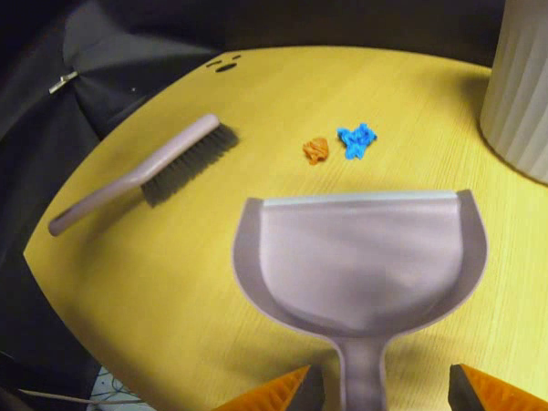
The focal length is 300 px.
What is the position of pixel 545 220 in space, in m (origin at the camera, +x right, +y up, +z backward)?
(0.248, -0.007, -0.185)

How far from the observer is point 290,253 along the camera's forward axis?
24.1 centimetres

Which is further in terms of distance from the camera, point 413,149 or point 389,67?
point 389,67

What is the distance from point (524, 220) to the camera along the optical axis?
19.4 centimetres

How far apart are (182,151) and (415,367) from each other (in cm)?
33.0

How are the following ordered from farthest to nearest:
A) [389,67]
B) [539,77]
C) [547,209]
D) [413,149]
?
[389,67] → [413,149] → [547,209] → [539,77]

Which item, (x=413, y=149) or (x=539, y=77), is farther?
(x=413, y=149)

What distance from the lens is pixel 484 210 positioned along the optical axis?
21.5cm

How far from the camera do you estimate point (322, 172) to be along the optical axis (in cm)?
30.3

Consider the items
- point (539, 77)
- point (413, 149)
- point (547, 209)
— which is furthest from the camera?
point (413, 149)

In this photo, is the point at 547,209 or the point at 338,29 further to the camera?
the point at 338,29

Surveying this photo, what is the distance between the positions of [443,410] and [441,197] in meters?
0.20

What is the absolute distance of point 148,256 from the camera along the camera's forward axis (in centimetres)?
31.3

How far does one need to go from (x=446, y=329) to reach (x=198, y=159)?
1.109ft

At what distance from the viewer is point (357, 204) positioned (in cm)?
24.2

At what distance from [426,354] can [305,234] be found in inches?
5.77

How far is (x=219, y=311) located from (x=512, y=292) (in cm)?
24.9

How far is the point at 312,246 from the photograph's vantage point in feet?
0.78

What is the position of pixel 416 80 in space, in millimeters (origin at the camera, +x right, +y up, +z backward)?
(202, 239, -394)

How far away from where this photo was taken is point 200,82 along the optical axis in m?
0.63

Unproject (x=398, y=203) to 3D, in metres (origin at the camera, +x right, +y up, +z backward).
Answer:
(0.104, 0.003, -0.230)

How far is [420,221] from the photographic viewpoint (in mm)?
217
